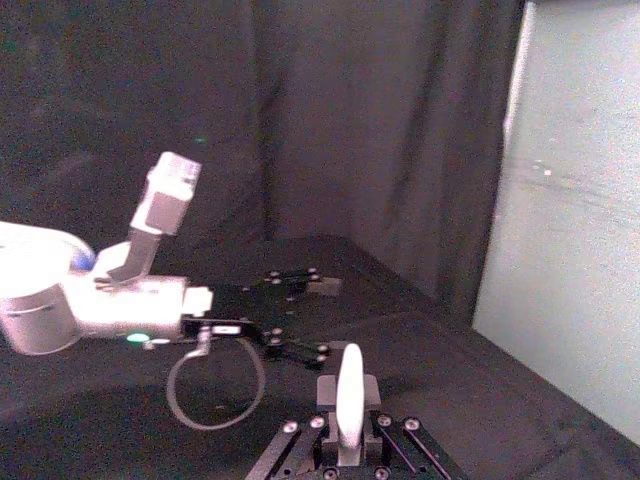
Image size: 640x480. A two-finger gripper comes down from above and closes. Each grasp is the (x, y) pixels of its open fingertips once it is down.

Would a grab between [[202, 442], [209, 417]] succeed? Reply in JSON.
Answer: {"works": true}

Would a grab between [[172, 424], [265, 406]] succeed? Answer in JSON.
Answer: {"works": false, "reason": "blocked"}

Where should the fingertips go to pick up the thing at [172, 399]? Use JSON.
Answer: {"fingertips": [[199, 443], [208, 419]]}

